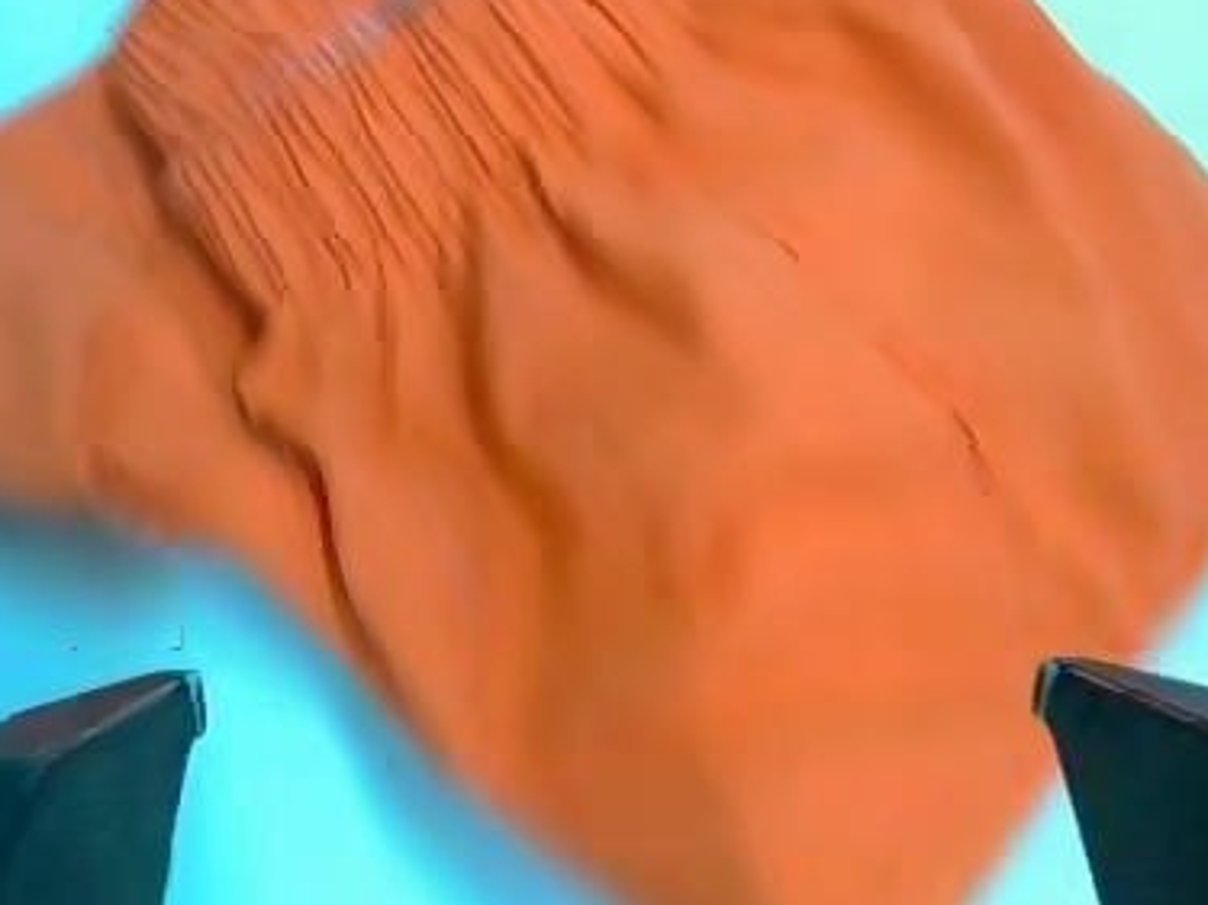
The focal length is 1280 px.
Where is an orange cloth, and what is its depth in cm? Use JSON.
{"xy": [690, 333], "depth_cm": 18.6}
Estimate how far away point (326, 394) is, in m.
0.186
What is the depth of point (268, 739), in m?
0.181
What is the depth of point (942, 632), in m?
0.191
